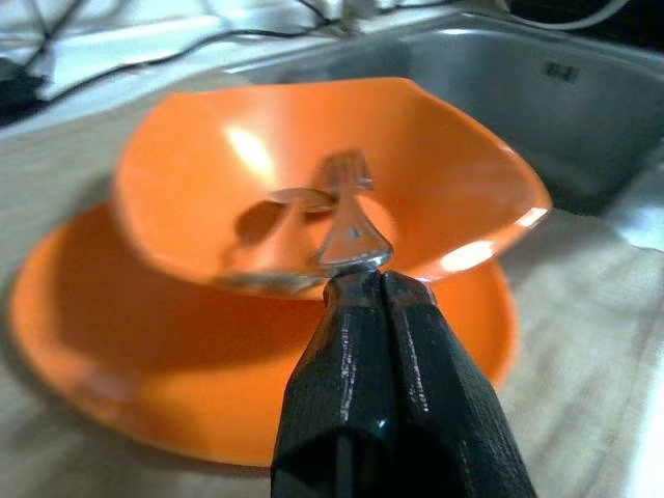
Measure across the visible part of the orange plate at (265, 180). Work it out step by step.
Actual size ≈ 18.9 cm
Endpoints: (114, 182), (537, 178)
Size in the image = √((537 − 114)² + (182 − 178)²) = 423 px
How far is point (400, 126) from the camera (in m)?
0.266
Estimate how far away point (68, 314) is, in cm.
18.0
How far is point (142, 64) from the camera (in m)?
0.448
